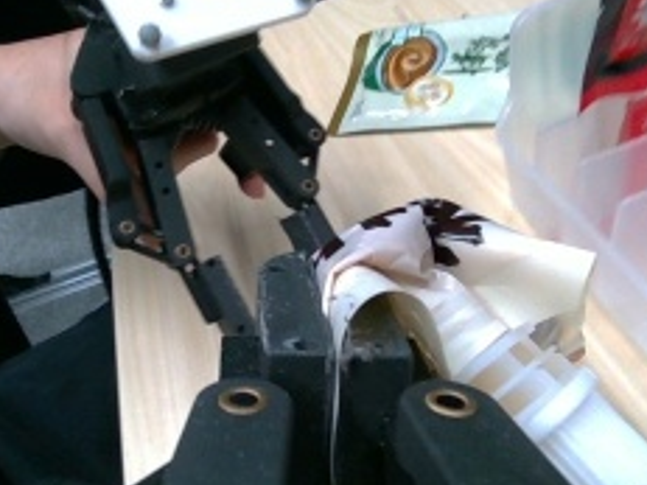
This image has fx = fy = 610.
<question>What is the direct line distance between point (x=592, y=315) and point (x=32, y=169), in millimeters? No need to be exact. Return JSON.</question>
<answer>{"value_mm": 1259}</answer>
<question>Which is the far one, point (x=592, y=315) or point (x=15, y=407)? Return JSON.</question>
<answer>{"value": "point (x=15, y=407)"}</answer>
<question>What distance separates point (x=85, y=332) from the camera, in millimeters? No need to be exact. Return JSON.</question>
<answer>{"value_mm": 385}</answer>
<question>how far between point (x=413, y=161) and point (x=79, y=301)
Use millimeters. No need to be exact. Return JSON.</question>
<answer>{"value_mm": 1086}</answer>
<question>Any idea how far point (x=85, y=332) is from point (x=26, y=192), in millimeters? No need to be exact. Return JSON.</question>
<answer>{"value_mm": 1064}</answer>
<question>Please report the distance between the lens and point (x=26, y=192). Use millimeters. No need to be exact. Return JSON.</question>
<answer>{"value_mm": 1303}</answer>
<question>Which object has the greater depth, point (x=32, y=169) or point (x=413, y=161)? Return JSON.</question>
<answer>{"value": "point (x=32, y=169)"}</answer>
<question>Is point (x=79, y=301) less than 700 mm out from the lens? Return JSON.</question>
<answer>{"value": false}</answer>
